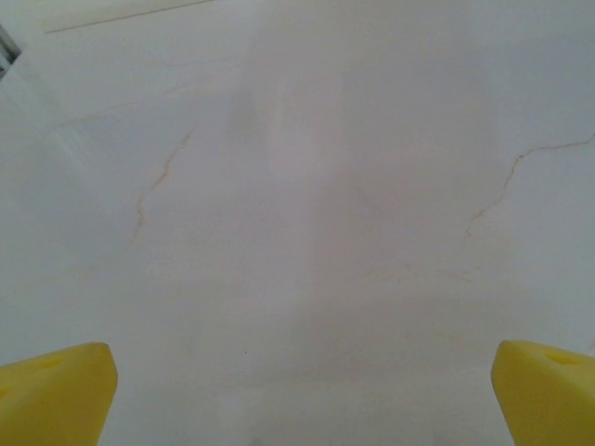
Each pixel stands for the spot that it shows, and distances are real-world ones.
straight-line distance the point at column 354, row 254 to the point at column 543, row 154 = 12.1cm
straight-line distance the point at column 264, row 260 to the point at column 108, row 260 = 8.9cm
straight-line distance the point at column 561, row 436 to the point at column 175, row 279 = 16.6cm
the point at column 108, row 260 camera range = 20.7cm
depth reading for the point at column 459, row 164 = 21.0cm
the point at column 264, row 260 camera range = 19.2cm
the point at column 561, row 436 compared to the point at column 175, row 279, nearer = the point at column 561, row 436
